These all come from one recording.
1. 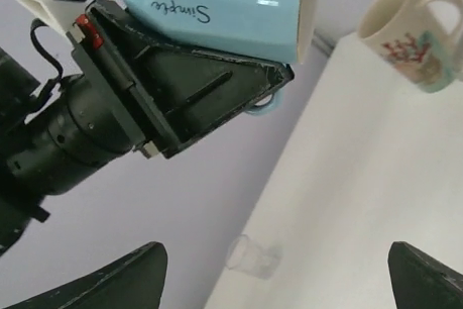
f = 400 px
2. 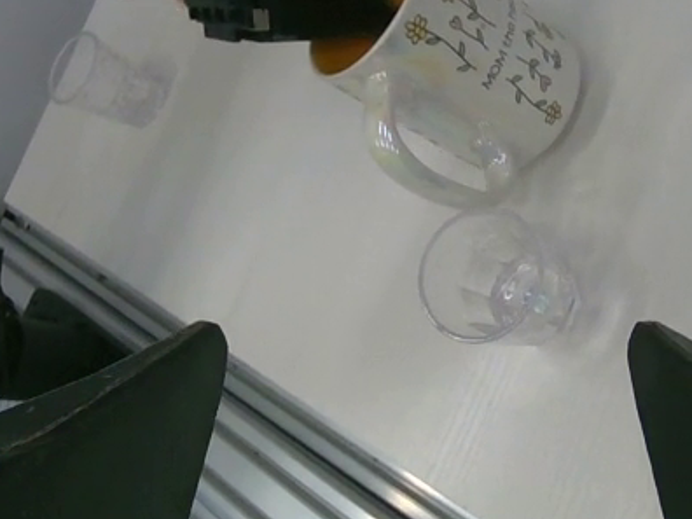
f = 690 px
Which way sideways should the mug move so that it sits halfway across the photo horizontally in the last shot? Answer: Left
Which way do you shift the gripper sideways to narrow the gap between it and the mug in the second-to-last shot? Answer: Right
